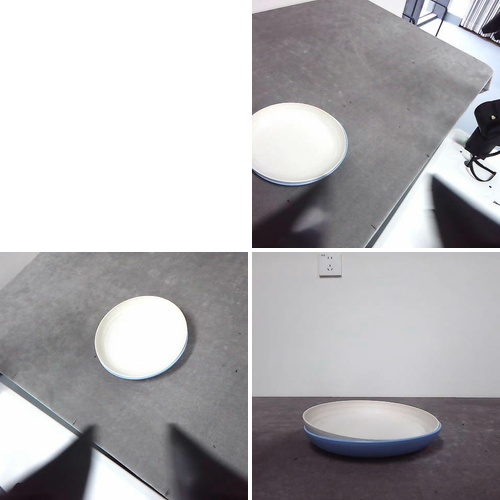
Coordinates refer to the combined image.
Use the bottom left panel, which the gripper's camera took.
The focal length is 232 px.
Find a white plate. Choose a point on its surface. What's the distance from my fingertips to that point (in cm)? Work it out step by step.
Where the fingertips would meet: at (132, 431), depth: about 12.3 cm
White plate: at (141, 334), depth: about 52.3 cm
Ahead = object depth - fingertip depth = 52.3 - 12.3 = 40.0 cm
Right of the fingertips: about 2.3 cm
Down from the fingertips: about -12.2 cm
Straight-line distance = sqrt(ahead^2 + right^2 + down^2) = sqrt(40.0^2 + 2.3^2 + (-12.2)^2) = 41.9 cm
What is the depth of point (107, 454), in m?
0.426
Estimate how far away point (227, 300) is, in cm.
51.8
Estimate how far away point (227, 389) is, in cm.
42.2
